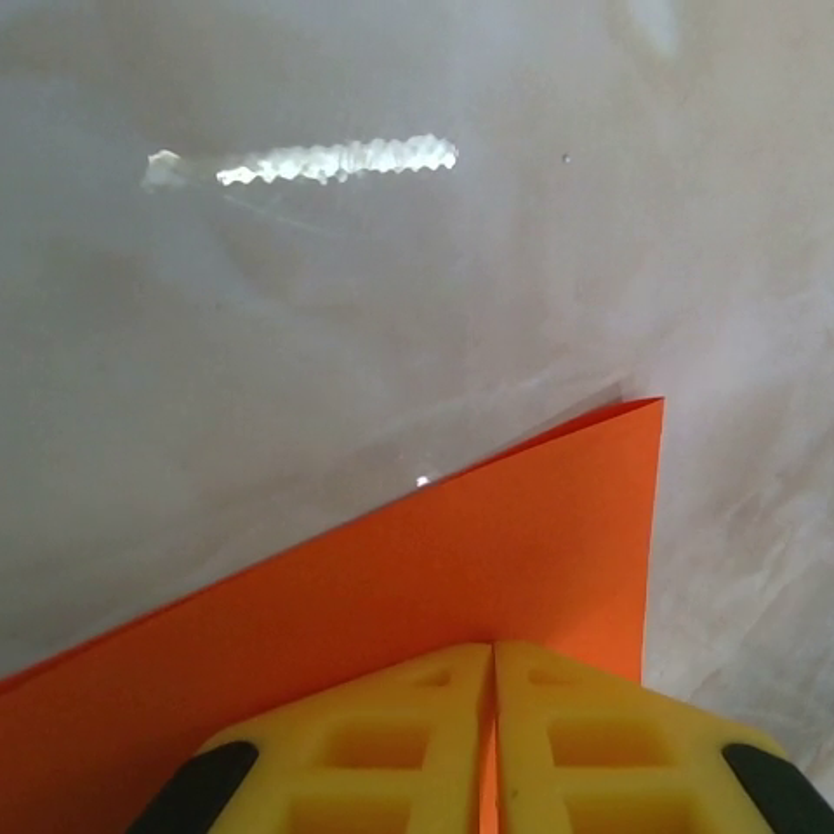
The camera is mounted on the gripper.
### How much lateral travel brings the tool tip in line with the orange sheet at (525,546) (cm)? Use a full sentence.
The left/right gap between the gripper fingers and the orange sheet measures 0.5 cm to the right.

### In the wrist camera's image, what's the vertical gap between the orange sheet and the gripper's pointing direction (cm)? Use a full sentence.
To bring the jaws onto the orange sheet vertically in the wrist view, the gripper should travel 1.9 cm up.

